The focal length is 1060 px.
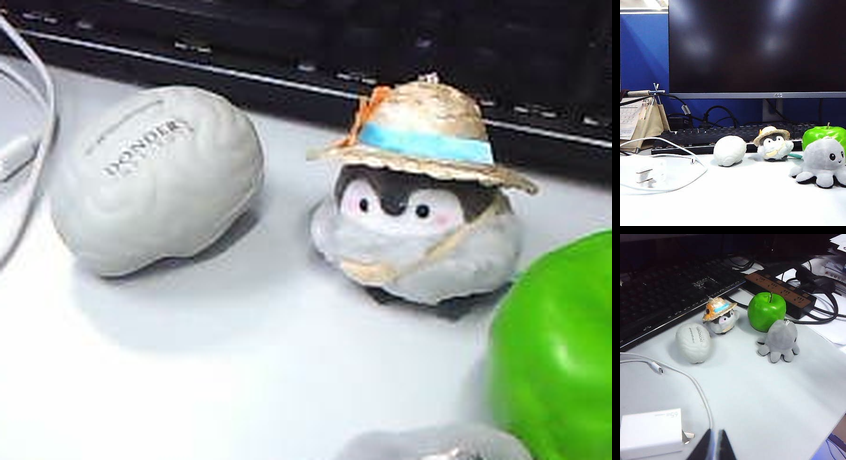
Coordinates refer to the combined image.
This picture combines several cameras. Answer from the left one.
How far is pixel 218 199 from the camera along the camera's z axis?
348 mm

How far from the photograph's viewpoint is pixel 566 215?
38.5 centimetres

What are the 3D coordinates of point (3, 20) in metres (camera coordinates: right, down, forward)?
(-0.123, -0.086, 0.451)

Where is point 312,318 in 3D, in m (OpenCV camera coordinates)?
(0.002, 0.029, 0.349)

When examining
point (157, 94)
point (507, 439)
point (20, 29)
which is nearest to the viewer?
point (507, 439)

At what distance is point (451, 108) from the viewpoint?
327 millimetres

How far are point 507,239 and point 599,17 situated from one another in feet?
0.437

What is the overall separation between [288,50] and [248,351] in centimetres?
13.6

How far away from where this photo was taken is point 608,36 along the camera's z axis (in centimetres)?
40.7

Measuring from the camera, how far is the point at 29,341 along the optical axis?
13.56 inches

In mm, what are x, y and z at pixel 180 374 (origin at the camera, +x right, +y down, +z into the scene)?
(-39, 45, 332)

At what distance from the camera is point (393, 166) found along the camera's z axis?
0.308 meters

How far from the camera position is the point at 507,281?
0.358m

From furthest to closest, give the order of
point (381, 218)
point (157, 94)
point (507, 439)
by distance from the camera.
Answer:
point (157, 94) > point (381, 218) > point (507, 439)

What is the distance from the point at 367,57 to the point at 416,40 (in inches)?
0.78

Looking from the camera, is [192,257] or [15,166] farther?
[15,166]

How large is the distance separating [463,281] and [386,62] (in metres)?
0.112

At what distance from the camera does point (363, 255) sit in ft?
1.099

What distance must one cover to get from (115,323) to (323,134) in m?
0.123

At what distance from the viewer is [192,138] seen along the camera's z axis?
347 millimetres

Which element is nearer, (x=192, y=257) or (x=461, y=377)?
(x=461, y=377)

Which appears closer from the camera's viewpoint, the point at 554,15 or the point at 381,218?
the point at 381,218

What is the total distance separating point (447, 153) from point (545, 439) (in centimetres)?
10.2
